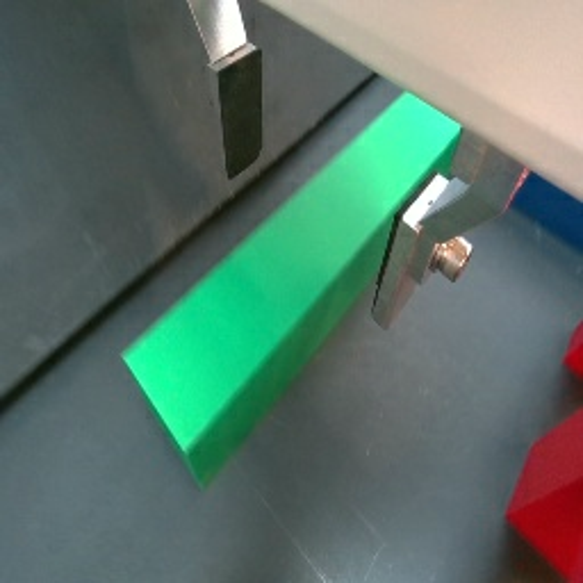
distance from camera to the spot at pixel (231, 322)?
0.134 m
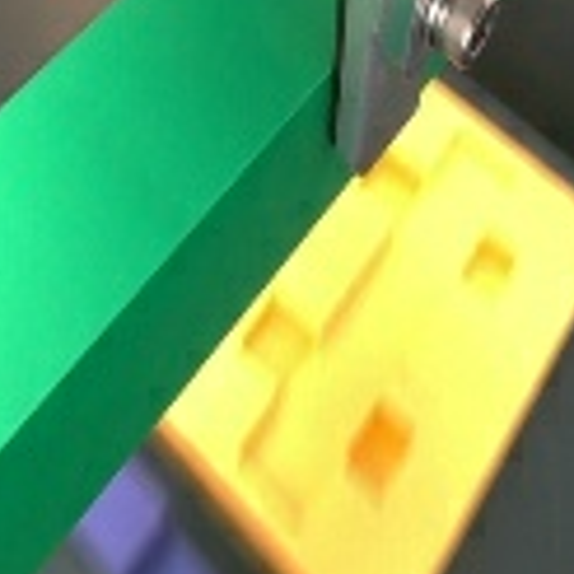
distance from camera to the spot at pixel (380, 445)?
0.390 m
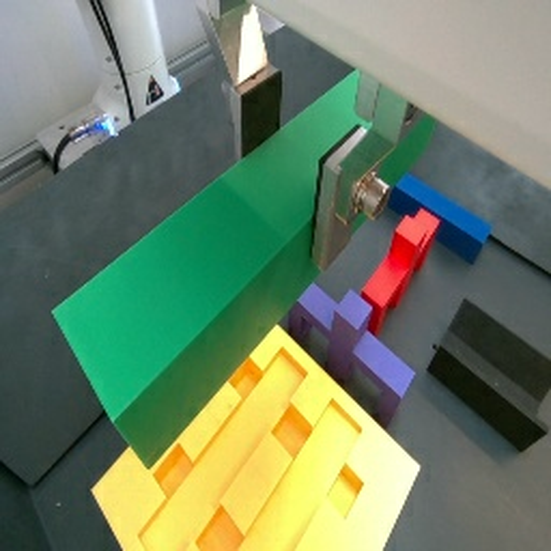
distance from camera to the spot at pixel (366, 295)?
0.418 m
